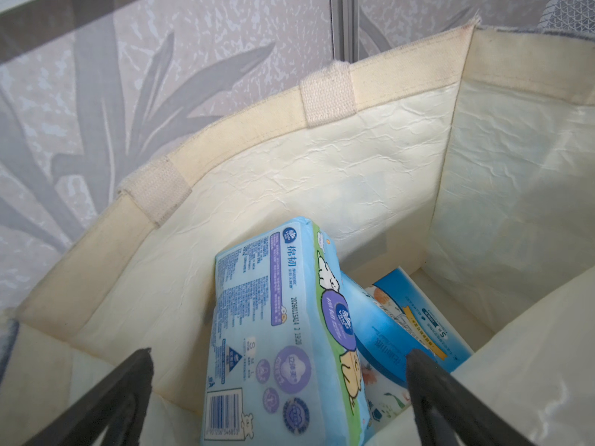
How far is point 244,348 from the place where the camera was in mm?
161

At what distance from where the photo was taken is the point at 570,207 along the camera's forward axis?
18.2 centimetres

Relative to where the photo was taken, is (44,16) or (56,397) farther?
(44,16)

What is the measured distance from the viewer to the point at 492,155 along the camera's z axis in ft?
0.669

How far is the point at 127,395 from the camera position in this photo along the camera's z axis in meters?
0.077

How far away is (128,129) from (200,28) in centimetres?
13.7

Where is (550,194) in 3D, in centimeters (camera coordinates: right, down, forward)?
(17.7, -1.8, 18.7)

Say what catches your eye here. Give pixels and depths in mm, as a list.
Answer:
- blue floral pack (413,320): 271 mm
- paler blue tissue pack (273,320): 162 mm

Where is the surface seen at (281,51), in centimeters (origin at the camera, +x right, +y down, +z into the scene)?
(-2.6, -24.8, 38.5)

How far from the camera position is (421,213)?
0.946 ft

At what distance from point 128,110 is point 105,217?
17.3cm

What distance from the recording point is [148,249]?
0.151 metres

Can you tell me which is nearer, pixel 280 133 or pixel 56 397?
pixel 56 397

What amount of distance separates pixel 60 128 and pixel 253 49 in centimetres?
24.9

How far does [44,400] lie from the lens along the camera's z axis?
0.101 m

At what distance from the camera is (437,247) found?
31.5 cm

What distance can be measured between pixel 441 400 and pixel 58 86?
0.324 m

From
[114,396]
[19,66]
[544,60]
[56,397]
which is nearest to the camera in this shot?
[114,396]
